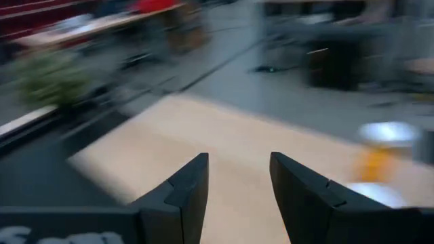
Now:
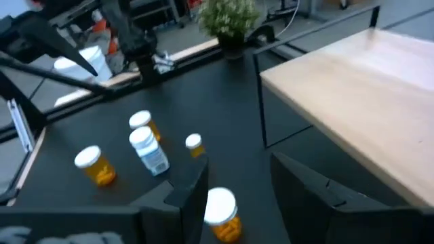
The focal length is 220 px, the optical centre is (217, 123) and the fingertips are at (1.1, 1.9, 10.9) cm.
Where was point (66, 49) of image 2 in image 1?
out of view
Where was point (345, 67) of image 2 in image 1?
[157, 134]
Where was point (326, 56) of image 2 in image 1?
[136, 126]
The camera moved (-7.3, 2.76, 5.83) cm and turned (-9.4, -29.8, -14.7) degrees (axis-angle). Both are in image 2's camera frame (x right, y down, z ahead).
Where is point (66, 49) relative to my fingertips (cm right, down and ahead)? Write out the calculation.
In image 1: out of view, so can't triangulate
Estimated depth ≈ 24.7 cm
Right of the camera ≈ -17.2 cm
Down from the camera ≈ -8.4 cm
Offset = (right, down, depth) - fingertips = (-17.2, -8.4, 24.7) - (1.1, 1.9, 10.9) = (-18.3, -10.3, 13.8) cm
Would closing now pinch that exact spot? no
